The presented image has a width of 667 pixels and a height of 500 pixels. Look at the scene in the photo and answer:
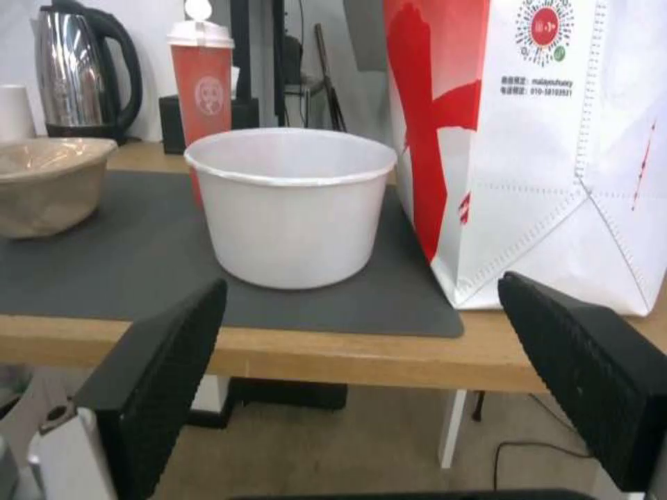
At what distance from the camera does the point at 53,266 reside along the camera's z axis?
361mm

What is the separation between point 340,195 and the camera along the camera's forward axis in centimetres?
30.5

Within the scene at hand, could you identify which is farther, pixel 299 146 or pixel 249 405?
pixel 249 405

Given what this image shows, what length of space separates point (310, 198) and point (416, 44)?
164mm

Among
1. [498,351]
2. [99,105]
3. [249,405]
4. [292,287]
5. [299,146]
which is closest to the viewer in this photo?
[498,351]

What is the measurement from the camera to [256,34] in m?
1.19

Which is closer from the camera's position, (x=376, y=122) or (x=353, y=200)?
(x=353, y=200)

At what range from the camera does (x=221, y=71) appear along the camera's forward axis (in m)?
0.46

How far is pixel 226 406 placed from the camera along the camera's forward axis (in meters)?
1.22

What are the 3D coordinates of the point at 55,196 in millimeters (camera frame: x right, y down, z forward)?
(-333, -49, 398)

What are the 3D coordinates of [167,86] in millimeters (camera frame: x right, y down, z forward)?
(-443, -327, 885)

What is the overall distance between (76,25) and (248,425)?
969mm

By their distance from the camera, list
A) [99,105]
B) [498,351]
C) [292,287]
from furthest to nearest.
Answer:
[99,105], [292,287], [498,351]

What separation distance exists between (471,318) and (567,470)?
1148 mm

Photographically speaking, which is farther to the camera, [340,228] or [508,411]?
[508,411]

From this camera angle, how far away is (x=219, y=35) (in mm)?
450

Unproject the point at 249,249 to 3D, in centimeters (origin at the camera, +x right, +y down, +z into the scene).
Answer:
(-8.2, -0.1, 32.5)

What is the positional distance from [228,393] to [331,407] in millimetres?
377

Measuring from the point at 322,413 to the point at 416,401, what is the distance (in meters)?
0.38

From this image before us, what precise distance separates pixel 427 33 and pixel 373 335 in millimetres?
218

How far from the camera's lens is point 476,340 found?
11.86 inches

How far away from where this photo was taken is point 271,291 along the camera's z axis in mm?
341

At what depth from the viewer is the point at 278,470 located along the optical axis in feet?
3.43
